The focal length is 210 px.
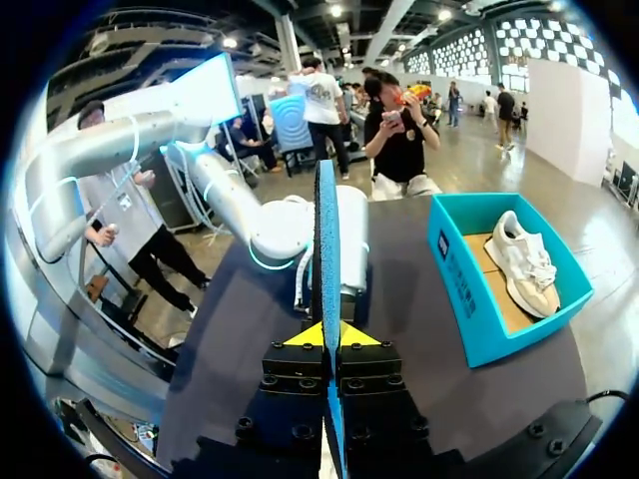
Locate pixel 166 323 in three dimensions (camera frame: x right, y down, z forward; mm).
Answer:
(-1494, 701, 1336)

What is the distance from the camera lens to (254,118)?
3.767 meters

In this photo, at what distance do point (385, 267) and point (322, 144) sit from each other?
2.442 m

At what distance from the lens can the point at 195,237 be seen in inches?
92.70

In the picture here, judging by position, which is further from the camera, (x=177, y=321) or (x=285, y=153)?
(x=285, y=153)

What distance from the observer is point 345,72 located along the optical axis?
189.76 inches

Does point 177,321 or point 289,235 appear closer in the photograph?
point 289,235

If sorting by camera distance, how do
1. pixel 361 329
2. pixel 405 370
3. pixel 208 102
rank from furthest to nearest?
pixel 208 102 > pixel 361 329 > pixel 405 370

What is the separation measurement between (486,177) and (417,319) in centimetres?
307.6

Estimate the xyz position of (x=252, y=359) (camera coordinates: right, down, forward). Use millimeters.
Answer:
(-169, 237, 365)

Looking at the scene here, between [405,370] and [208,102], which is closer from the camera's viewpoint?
[405,370]

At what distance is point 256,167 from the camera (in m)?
3.703

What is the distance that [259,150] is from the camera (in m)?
3.471

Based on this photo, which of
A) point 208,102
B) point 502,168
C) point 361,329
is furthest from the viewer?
point 502,168

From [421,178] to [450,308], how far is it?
1038 mm

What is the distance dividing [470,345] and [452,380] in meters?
0.070

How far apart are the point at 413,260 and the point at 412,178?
913mm

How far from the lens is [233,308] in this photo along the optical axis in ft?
1.558

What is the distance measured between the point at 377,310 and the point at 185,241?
2825 mm

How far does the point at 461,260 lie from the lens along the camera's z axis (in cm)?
33.3

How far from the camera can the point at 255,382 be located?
0.325 m

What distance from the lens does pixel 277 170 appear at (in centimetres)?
377.4

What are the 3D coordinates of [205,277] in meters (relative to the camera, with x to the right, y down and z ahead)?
(-1.091, 0.277, 1.534)
